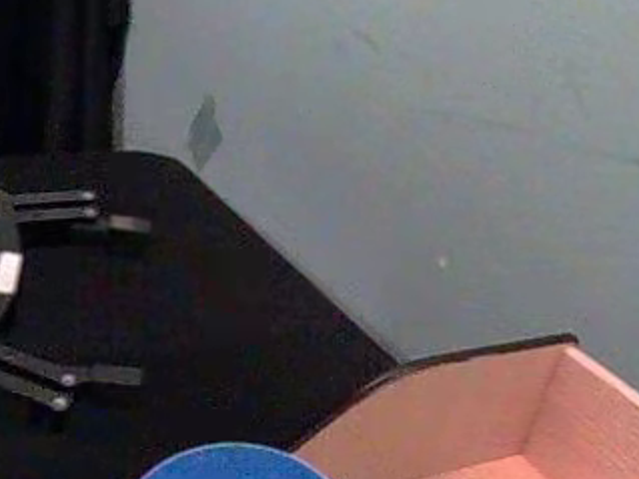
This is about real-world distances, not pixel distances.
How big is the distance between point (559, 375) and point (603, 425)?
0.03m

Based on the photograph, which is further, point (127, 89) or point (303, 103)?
point (127, 89)

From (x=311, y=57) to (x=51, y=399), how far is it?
15.58 inches

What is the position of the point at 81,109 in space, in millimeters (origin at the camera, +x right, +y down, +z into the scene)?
(-277, -152, 903)

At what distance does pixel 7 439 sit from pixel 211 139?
418mm

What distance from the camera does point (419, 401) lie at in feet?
0.93

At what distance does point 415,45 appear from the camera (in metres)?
0.51

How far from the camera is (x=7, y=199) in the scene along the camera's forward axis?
31.6 cm

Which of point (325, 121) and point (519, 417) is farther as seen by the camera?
point (325, 121)

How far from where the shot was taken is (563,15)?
416mm

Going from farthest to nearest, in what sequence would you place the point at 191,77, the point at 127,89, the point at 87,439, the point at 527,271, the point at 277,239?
the point at 127,89 → the point at 191,77 → the point at 277,239 → the point at 527,271 → the point at 87,439

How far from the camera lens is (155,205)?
70.4 cm

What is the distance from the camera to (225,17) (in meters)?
0.70

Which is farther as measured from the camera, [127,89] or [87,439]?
[127,89]

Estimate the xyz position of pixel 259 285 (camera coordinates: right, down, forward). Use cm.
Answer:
(-4.6, 3.5, 60.1)

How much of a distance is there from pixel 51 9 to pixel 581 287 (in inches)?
26.00

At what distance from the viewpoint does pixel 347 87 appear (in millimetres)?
568

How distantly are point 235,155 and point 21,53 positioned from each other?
1.062 feet

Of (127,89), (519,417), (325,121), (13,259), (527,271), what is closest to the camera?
(13,259)

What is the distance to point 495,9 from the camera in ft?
1.48

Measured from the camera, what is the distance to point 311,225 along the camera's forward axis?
0.63 meters

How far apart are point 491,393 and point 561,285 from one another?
0.484 ft

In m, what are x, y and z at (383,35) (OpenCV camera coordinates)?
(0.039, -0.130, 0.531)
